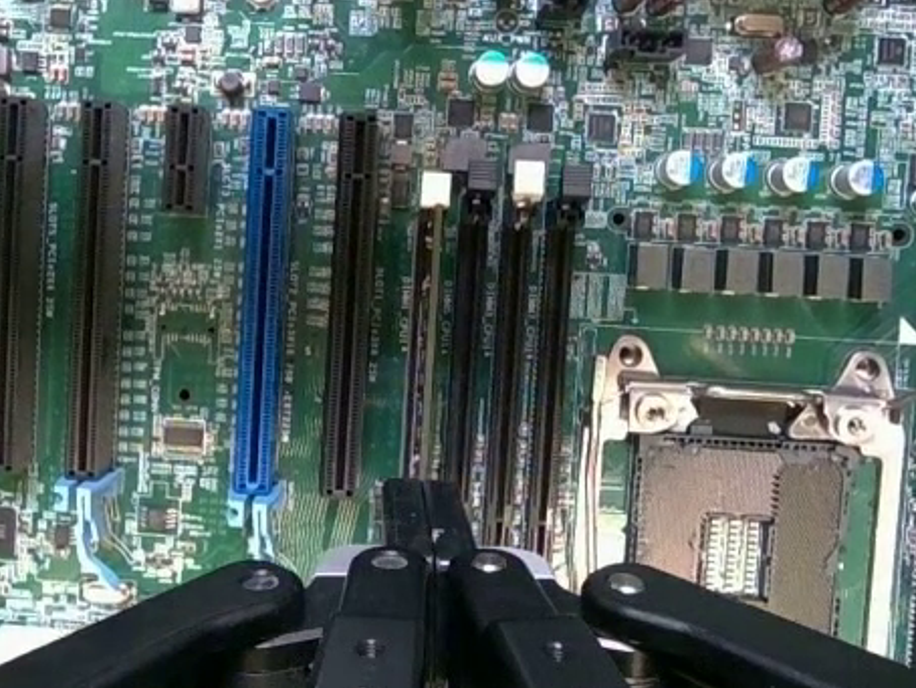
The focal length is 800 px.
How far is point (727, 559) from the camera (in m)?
0.19
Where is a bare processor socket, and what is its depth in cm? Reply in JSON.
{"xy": [743, 519], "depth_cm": 18.9}
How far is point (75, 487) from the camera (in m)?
0.18
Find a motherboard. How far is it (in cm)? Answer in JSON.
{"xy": [200, 368], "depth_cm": 19.6}
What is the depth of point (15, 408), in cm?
19.0
